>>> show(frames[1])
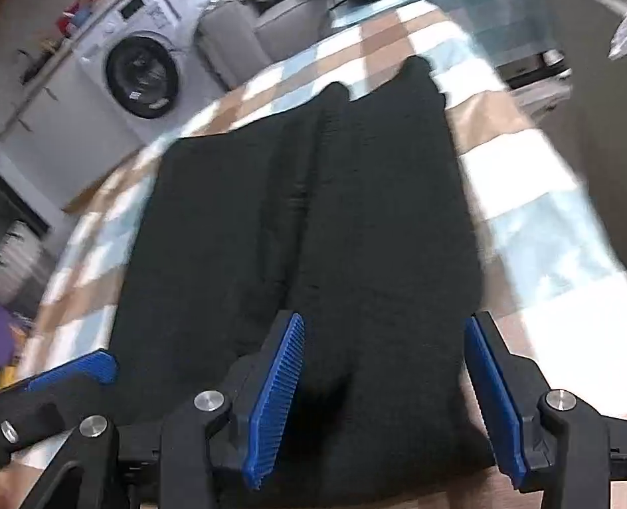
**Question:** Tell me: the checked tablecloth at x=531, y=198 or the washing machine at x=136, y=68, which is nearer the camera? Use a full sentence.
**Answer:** Of the checked tablecloth at x=531, y=198 and the washing machine at x=136, y=68, the camera is closer to the checked tablecloth.

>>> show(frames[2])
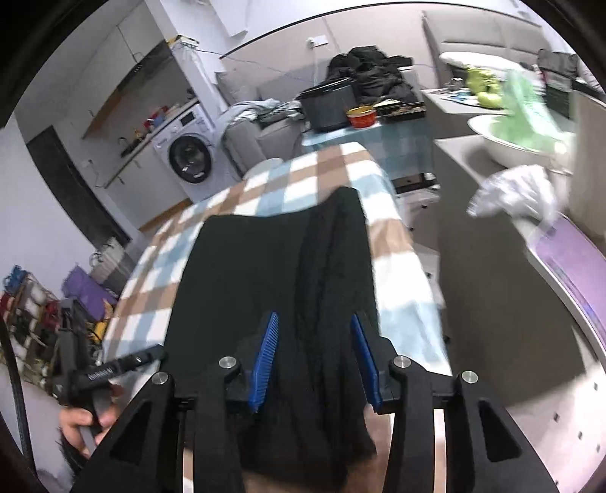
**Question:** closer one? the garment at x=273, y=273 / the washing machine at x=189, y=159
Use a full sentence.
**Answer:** Comparing how far the garment at x=273, y=273 and the washing machine at x=189, y=159 are from the camera, the nearer is the garment.

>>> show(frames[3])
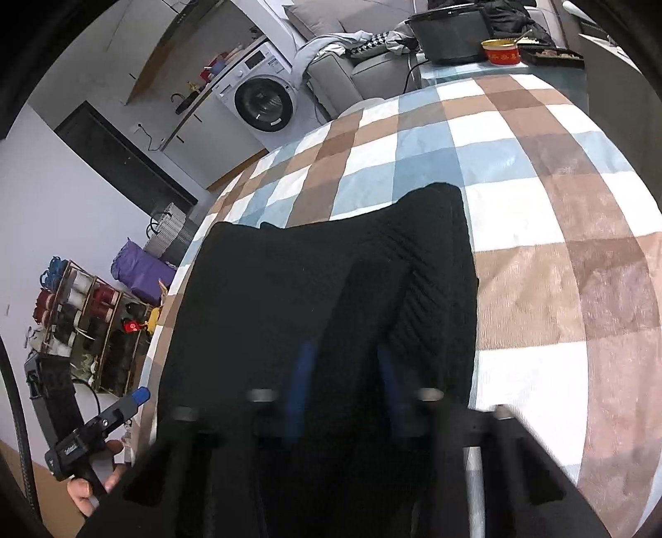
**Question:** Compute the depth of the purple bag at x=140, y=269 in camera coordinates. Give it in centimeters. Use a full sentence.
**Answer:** The estimated depth of the purple bag at x=140, y=269 from the camera is 125 cm.

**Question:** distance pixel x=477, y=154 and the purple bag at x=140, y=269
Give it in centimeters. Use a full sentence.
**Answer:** In the real scene, pixel x=477, y=154 and the purple bag at x=140, y=269 are separated by 177 cm, point to point.

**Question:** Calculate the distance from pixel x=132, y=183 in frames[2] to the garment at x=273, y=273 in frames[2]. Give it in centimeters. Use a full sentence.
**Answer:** Pixel x=132, y=183 in frames[2] and the garment at x=273, y=273 in frames[2] are 293 cm apart.

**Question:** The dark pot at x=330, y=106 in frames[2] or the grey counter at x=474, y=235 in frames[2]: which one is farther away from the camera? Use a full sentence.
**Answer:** Between the dark pot at x=330, y=106 in frames[2] and the grey counter at x=474, y=235 in frames[2], the one lying at greater depth is the dark pot.

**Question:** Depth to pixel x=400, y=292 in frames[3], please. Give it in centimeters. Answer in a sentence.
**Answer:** The camera's distance to pixel x=400, y=292 in frames[3] comes out to 15 cm.

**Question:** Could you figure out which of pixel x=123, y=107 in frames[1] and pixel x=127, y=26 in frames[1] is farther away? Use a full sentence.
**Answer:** Between pixel x=123, y=107 in frames[1] and pixel x=127, y=26 in frames[1], the one lying at greater depth is pixel x=123, y=107 in frames[1].

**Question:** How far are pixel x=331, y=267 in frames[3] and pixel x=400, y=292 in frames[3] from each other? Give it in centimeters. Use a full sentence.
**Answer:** Pixel x=400, y=292 in frames[3] lies at a distance from pixel x=331, y=267 in frames[3] of about 6 cm.

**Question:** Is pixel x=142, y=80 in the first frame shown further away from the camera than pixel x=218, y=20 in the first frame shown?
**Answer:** yes

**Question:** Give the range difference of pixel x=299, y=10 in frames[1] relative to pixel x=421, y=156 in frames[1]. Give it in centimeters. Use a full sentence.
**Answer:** Behind pixel x=421, y=156 in frames[1], at a greater camera distance, sits pixel x=299, y=10 in frames[1], by 128 cm.

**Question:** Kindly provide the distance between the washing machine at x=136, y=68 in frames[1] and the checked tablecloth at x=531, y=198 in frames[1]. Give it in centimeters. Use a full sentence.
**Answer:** Measured point to point, the washing machine at x=136, y=68 in frames[1] and the checked tablecloth at x=531, y=198 in frames[1] are 254 cm apart.

